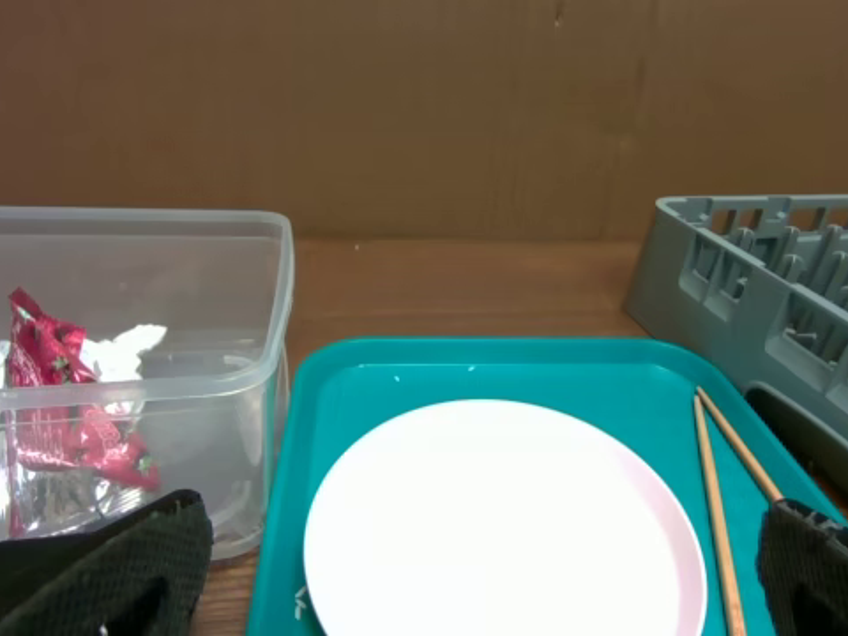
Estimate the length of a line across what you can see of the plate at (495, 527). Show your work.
Physical size ≈ 18.5 cm
Edges: (310, 517), (686, 517)
Size in pixels = 686 - 310 = 376 px
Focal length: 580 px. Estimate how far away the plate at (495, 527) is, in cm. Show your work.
Depth = focal length * physical size / size in pixels = 580 * 18.5 / 376 = 28.5 cm
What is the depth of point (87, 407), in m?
0.20
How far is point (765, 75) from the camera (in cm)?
60.6
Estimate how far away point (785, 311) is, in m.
0.38
